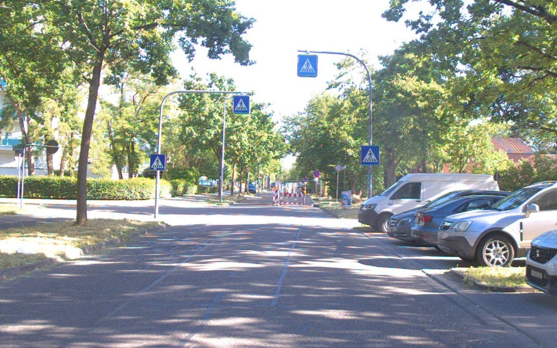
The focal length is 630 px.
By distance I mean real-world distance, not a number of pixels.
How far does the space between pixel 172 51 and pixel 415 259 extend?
44.5 feet

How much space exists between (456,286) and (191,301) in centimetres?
443

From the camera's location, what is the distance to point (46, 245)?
14.3 metres

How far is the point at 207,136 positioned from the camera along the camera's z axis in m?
59.9

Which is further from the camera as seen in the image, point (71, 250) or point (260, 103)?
point (260, 103)

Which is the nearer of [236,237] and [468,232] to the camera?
[468,232]

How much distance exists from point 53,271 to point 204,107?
4778 centimetres

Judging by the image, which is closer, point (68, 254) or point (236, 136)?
point (68, 254)

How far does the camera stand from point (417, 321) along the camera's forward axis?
7301mm

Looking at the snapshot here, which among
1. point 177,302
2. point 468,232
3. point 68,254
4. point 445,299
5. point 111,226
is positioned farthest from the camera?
point 111,226

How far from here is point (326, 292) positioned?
29.8ft

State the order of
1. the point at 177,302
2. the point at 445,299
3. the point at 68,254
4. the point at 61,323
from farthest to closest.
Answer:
the point at 68,254 > the point at 445,299 > the point at 177,302 > the point at 61,323

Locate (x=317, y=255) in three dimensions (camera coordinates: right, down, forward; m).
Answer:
(0.86, 1.72, 13.93)

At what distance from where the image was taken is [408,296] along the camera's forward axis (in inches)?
354

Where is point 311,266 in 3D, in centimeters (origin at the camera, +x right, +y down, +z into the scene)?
(64, 169, 1211)

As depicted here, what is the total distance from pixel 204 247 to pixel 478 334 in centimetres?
989

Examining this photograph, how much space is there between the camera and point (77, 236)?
16.7 m

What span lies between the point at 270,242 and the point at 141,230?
5.78 metres

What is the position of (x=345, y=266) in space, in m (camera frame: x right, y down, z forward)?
(1.30, 1.71, 12.28)

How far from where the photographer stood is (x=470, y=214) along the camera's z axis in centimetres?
1277

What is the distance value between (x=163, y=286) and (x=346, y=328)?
3.79 meters

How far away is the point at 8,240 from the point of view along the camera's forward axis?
49.6 ft

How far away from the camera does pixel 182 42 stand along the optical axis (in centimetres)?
1970
